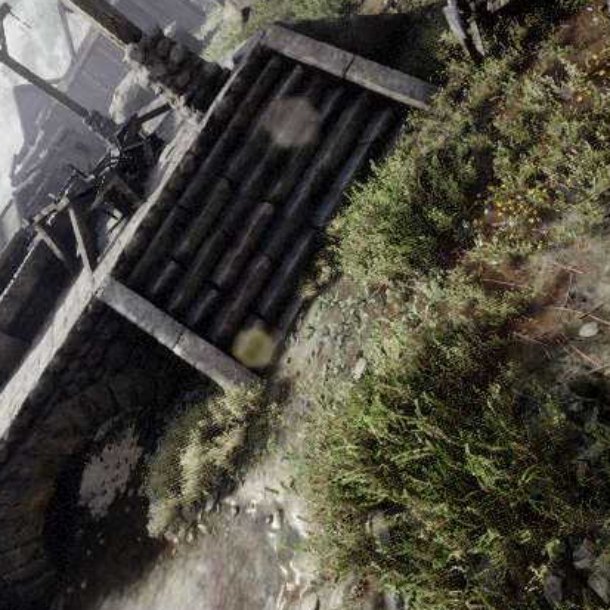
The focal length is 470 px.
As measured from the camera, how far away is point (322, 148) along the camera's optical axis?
540 cm

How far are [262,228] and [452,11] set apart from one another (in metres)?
2.84

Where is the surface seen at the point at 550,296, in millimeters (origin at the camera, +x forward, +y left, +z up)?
(3105, -1523, 78)

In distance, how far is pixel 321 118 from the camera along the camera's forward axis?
531 cm

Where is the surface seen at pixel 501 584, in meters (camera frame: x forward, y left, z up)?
(2.62, -0.96, -1.37)

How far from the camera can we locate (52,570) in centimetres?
603

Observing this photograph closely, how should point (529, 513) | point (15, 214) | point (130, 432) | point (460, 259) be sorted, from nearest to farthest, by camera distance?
point (529, 513)
point (460, 259)
point (130, 432)
point (15, 214)

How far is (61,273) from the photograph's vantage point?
8.25 metres

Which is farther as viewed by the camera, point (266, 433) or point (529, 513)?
point (266, 433)

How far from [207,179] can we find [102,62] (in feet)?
105

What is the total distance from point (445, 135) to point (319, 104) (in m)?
1.71

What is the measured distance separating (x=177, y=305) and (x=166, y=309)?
356 millimetres

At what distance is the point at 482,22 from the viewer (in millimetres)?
4761

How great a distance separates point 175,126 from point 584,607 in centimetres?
783

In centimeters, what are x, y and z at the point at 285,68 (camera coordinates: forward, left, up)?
(559, 25, 296)

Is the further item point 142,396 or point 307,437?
point 142,396

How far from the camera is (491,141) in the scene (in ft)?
12.7

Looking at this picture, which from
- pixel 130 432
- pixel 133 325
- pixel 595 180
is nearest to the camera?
pixel 595 180

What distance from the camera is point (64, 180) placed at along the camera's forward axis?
2349cm

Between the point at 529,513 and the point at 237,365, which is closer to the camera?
the point at 529,513

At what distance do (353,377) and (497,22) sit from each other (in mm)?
3794

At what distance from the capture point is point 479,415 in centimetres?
286

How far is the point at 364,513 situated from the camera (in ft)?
10.5
